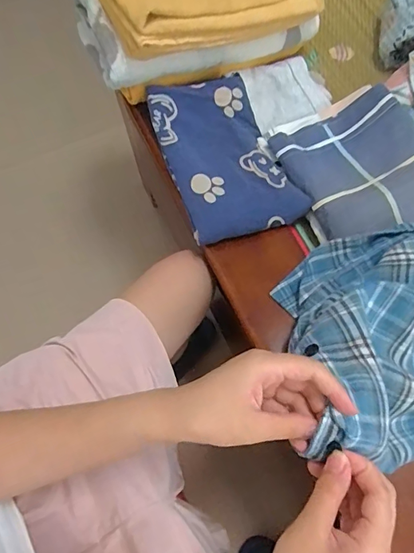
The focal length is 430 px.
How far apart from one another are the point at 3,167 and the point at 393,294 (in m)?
1.407

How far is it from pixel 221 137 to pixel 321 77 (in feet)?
0.800

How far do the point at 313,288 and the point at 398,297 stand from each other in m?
0.119

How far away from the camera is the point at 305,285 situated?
0.538 m

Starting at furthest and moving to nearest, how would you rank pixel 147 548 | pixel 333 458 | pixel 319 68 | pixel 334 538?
pixel 319 68 > pixel 147 548 > pixel 333 458 > pixel 334 538

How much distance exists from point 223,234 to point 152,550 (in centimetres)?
36.6

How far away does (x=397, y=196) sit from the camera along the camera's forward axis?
1.842ft

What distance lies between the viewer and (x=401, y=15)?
0.694m

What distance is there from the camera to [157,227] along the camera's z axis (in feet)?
5.261

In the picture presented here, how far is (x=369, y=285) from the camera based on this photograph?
43.0cm

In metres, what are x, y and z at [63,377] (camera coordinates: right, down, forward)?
(-0.157, 0.111, 0.475)

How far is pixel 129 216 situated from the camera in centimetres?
159.2

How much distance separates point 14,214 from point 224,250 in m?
1.266

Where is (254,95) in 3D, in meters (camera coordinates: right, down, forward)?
(0.077, -0.291, 0.708)

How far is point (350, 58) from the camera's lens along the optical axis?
2.471 feet

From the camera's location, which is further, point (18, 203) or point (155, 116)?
point (18, 203)

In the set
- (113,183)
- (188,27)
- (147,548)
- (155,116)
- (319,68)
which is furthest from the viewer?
(113,183)

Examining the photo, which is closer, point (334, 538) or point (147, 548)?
point (334, 538)

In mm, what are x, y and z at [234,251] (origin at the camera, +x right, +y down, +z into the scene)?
(37, -34, 584)

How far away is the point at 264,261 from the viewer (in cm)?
58.4

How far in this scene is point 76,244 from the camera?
1.681m

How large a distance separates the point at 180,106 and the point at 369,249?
33.9 cm

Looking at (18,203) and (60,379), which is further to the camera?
(18,203)
